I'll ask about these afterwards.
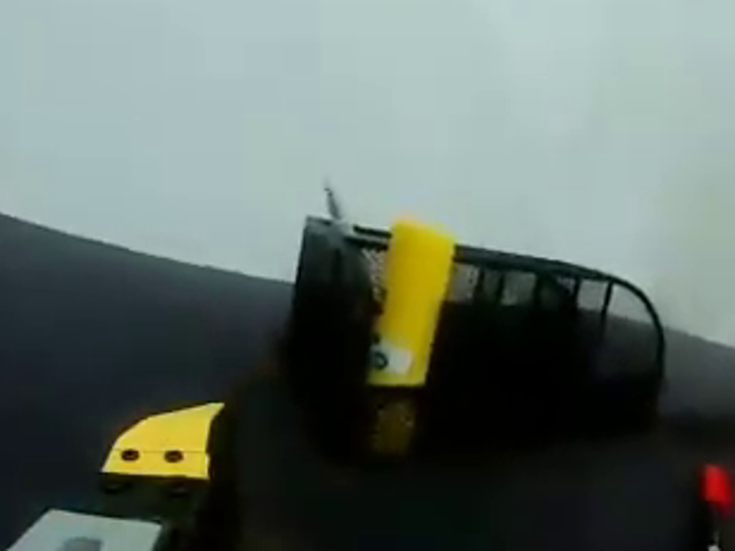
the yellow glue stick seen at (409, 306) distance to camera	22.5 centimetres
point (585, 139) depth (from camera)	74.5 centimetres
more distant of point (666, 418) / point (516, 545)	point (666, 418)
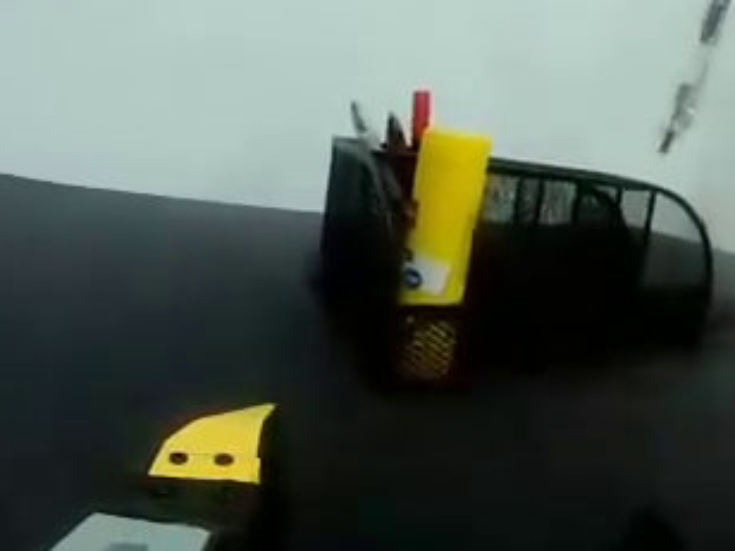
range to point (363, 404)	21.2 centimetres
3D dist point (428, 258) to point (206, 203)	42.8 centimetres
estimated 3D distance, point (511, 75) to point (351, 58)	22.6 centimetres
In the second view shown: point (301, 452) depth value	17.4 centimetres
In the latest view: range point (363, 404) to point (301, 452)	4.5 centimetres
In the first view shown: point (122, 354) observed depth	28.1 centimetres
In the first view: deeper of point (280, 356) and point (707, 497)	point (280, 356)
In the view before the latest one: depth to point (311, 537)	16.5 centimetres
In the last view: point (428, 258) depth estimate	21.2 centimetres
